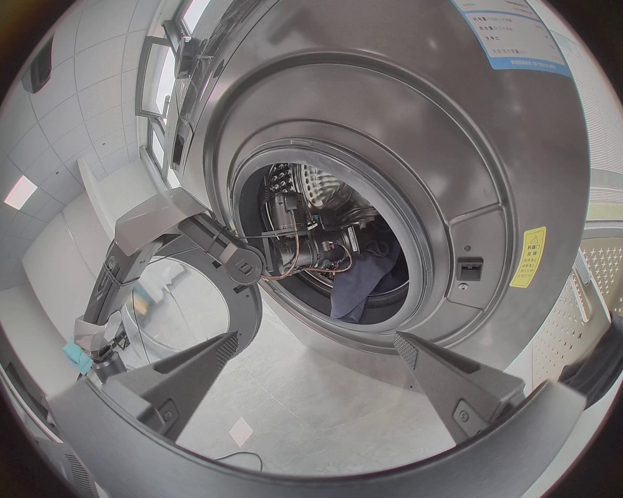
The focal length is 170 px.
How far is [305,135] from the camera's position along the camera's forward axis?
12.4 centimetres

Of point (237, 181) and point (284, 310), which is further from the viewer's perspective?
point (284, 310)

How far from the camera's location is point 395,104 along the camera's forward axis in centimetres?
7.5

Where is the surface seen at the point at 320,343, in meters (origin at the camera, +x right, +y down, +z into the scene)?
(0.025, 0.284, 0.461)

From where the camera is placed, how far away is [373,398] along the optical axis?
1.201 ft

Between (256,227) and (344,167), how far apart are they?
24.4 cm

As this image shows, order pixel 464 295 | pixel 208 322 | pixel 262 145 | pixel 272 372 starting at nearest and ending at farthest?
pixel 464 295, pixel 262 145, pixel 208 322, pixel 272 372

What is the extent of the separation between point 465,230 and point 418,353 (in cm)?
9.1

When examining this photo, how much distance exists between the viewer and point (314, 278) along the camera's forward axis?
39.2cm

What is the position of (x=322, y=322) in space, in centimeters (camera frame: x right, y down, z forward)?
(2.2, 16.0, 34.6)

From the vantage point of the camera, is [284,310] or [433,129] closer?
[433,129]

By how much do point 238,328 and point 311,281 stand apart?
228mm

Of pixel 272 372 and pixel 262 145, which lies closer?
pixel 262 145

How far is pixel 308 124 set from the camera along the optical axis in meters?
0.118

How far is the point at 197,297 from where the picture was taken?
0.314 m

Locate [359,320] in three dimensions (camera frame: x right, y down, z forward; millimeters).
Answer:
(83, 127, 278)

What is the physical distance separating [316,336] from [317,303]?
0.148m

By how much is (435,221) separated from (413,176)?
0.037 m

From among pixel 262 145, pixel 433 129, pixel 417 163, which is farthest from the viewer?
pixel 262 145

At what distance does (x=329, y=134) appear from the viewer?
0.373ft

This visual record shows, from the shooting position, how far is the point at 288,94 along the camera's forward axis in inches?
4.12

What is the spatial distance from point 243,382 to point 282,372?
196 mm

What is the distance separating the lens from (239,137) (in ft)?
0.540
